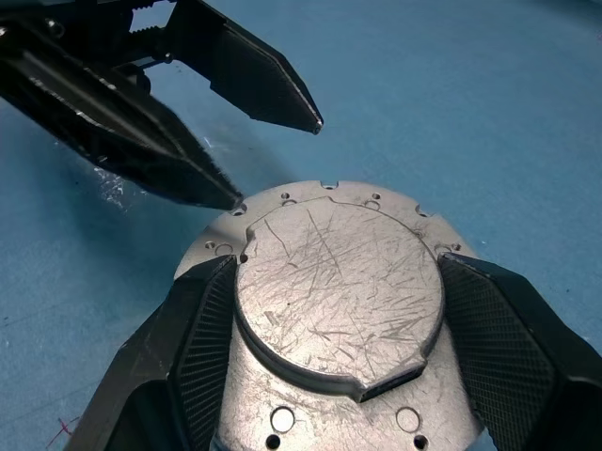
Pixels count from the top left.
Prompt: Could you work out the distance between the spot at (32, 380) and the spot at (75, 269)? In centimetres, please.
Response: 4.8

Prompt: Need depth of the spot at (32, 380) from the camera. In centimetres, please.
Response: 13.4

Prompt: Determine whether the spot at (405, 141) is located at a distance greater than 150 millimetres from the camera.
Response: yes

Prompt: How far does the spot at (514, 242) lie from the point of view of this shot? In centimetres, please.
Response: 18.6

